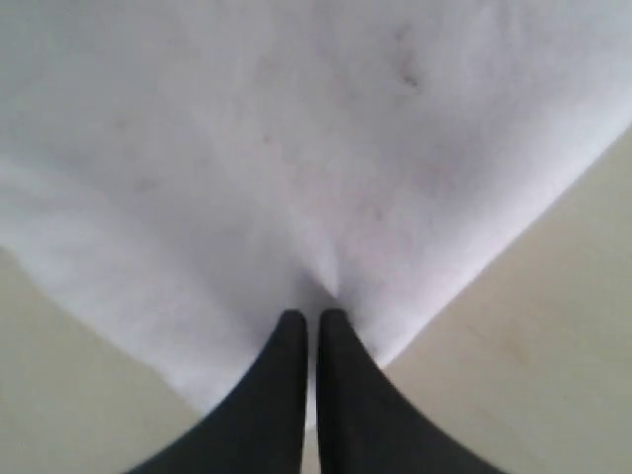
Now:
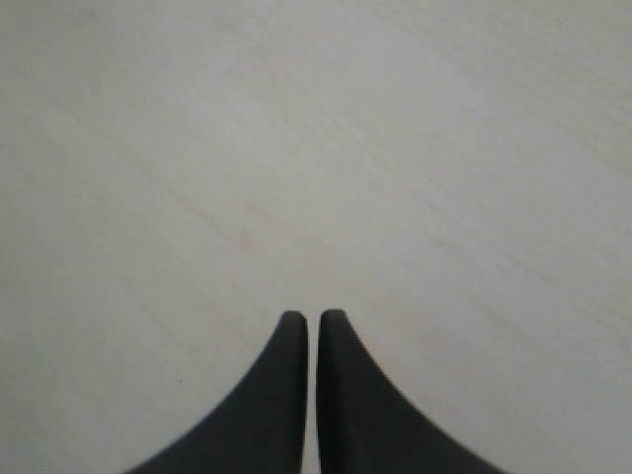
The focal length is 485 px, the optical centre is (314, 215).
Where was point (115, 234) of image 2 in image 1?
[250, 293]
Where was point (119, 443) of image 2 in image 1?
out of view
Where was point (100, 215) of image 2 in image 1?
[222, 257]
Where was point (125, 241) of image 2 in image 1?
[271, 308]
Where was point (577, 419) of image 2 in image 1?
out of view
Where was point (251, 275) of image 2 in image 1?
[526, 411]
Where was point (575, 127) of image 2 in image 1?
out of view
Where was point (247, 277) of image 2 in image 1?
[517, 414]
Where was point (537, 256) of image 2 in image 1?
out of view
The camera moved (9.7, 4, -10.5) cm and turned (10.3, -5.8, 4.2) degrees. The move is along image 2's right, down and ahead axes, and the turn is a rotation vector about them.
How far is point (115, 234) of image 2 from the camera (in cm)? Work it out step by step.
Same point in image 1: (250, 293)
Lens distortion: small
Corrected for the turn = (250, 293) rotated by (-10.3, 5.8, -4.2) degrees = (307, 388)
Shift in x = 307 - 115 = 192 px
Pixels from centre = 307 - 314 = -7 px
Depth = (focal length * move right - pixels from centre * move ahead) / shift = (485 * 9.7 - (-7) * (-10.5)) / 192 = (4704.5 - 73.5) / 192 = 4631 / 192 = 24.1 cm
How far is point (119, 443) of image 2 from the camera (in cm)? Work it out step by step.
Same point in image 1: out of view, so can't triangulate
Depth by eye ~ 23.7 cm
